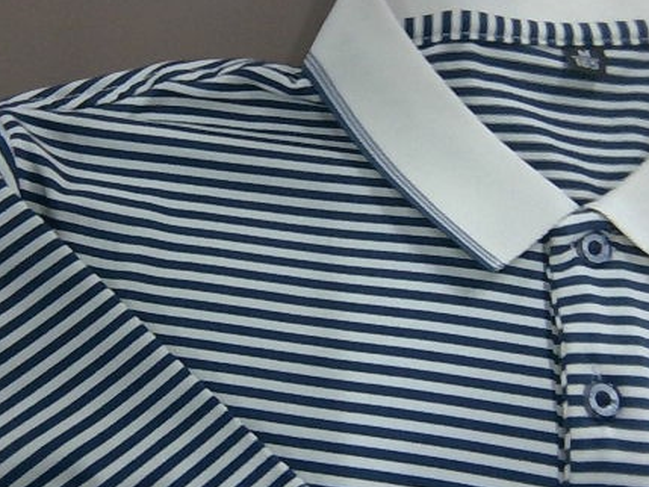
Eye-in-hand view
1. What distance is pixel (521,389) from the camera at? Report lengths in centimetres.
22.2 cm or so.
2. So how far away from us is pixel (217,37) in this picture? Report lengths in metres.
Close to 0.263 m.
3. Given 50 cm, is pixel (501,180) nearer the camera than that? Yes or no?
Yes
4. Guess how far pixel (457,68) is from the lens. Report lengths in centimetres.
Around 25.8 cm.
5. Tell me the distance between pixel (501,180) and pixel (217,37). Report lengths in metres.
Close to 0.117 m.
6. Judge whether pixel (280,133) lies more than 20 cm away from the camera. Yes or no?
Yes
